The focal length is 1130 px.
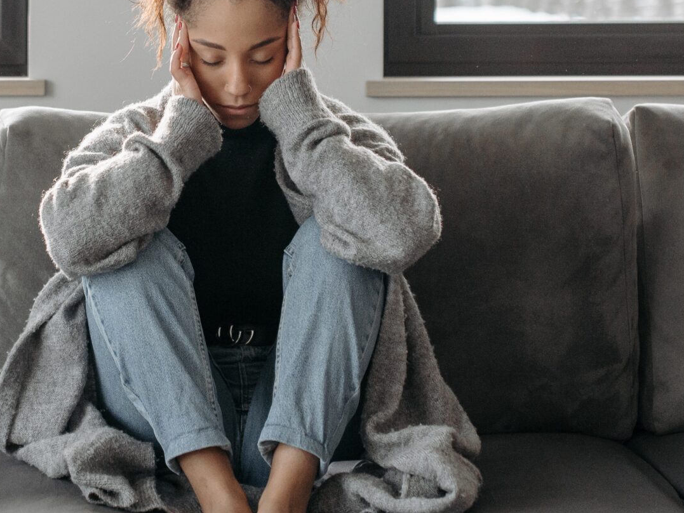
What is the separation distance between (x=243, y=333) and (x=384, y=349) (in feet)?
0.62

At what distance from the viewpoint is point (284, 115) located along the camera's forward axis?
1.35 m

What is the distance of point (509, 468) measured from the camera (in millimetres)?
1382

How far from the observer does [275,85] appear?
1.37 metres

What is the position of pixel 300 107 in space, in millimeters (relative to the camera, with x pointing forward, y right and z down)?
(1346, -50, -178)

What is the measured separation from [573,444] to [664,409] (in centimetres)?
14

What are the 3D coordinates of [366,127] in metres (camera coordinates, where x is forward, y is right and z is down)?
(1.43, 0.03, -0.16)

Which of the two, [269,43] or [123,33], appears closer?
[269,43]

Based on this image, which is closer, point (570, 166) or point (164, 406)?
point (164, 406)

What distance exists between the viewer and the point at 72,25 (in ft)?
6.61

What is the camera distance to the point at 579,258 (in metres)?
1.54

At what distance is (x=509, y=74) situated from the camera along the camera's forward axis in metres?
2.24

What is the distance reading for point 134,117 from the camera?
4.61 feet

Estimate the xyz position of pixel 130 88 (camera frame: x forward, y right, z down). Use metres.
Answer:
(2.04, -0.39, -0.31)

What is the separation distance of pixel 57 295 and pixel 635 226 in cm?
78

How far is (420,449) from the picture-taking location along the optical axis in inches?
48.6

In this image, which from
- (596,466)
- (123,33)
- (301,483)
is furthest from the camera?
(123,33)

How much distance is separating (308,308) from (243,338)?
0.19m

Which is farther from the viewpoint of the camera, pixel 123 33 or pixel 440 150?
pixel 123 33

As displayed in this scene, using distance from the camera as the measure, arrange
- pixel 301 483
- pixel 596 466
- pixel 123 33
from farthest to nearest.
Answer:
pixel 123 33 > pixel 596 466 > pixel 301 483

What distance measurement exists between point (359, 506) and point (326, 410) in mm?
112

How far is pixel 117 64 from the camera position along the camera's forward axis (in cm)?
203

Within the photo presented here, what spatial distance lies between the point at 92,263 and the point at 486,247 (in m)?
0.55
